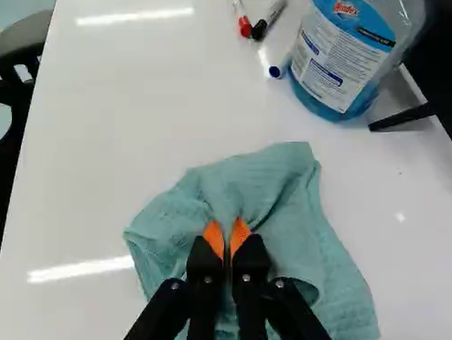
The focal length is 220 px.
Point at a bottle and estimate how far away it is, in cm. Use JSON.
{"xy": [364, 16], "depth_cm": 17.0}
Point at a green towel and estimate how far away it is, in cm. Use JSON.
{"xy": [266, 187], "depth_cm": 17.7}
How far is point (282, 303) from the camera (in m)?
0.11
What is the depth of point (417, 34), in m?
0.18
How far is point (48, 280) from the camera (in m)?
0.19
